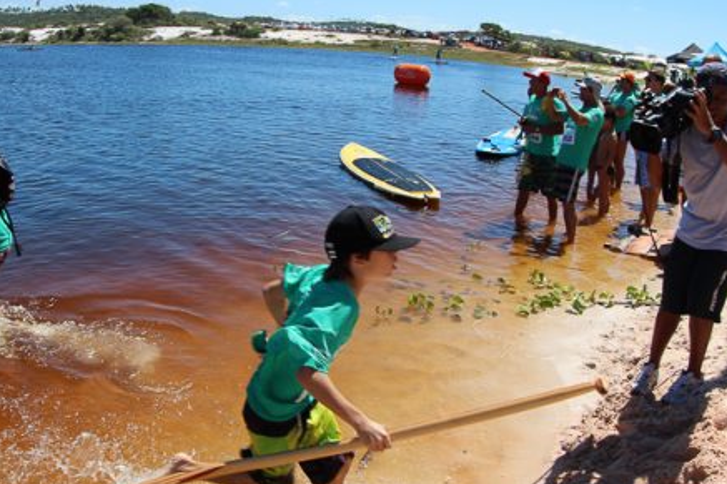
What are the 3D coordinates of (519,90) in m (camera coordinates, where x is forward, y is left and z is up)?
(51.75, -11.98, 11.71)

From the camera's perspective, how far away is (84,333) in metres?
6.96

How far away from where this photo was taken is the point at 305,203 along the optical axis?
13.5 m

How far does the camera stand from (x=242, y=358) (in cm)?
654

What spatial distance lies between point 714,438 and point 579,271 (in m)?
5.52

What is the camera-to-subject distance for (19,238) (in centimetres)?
1030

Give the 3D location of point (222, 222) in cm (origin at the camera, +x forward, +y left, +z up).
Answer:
(1159, 255, 36)

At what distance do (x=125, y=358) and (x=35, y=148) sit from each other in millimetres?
14286

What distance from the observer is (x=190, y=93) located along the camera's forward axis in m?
33.6

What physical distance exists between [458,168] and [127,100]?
18124 mm

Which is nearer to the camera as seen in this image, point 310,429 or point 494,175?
point 310,429

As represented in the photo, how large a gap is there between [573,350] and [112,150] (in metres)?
15.3

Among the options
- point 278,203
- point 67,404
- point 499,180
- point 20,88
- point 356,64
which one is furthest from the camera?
point 356,64

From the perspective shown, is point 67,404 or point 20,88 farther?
point 20,88

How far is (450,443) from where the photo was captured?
5104 mm

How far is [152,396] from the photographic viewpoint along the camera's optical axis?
5743 millimetres

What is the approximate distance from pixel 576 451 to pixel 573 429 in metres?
0.47

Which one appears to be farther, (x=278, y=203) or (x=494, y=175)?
(x=494, y=175)

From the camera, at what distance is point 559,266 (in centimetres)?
962

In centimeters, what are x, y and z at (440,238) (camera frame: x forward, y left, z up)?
(1131, -129, 6)

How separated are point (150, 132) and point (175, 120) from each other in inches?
119

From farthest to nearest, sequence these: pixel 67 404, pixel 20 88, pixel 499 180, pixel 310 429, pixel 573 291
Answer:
1. pixel 20 88
2. pixel 499 180
3. pixel 573 291
4. pixel 67 404
5. pixel 310 429

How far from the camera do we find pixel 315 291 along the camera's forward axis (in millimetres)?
2992
